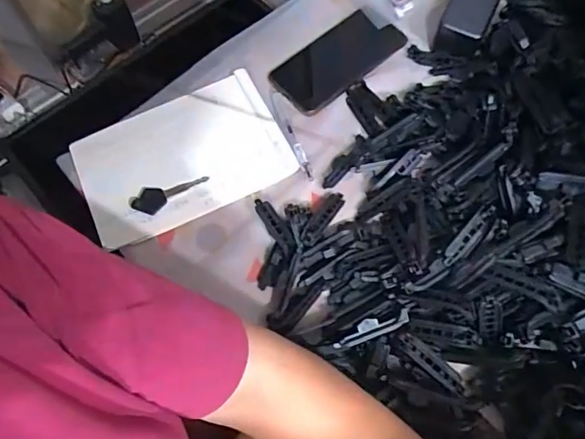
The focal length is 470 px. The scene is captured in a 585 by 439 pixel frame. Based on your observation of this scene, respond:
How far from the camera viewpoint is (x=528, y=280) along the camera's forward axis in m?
0.421

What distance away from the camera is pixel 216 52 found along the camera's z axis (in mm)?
578

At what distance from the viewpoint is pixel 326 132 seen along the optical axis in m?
0.527

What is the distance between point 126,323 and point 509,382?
339mm

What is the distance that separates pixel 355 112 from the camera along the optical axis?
0.533 meters

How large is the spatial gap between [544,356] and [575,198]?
146 millimetres

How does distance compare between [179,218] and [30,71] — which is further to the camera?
[30,71]

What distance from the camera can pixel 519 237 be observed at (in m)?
0.428

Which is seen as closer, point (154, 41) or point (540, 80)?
point (540, 80)

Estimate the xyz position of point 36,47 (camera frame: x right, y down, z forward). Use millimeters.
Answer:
(-603, -405, 1100)

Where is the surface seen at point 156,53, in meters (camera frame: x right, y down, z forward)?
(-0.319, -0.390, 1.094)

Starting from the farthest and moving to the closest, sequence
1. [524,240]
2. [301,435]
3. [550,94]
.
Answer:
1. [550,94]
2. [524,240]
3. [301,435]

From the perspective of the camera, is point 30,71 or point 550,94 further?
point 30,71

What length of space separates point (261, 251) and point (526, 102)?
0.315 metres

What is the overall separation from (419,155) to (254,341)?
0.284 meters

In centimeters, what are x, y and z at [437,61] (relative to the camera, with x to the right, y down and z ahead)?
(17.5, -19.1, 56.3)

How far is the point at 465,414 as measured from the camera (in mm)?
411

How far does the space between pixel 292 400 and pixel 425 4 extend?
1.672 ft

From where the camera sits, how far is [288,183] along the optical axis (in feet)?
1.666

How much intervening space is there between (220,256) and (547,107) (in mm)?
368

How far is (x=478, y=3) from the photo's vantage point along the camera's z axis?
0.552 metres

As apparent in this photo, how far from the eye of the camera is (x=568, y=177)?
429 mm

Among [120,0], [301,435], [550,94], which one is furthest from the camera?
[120,0]
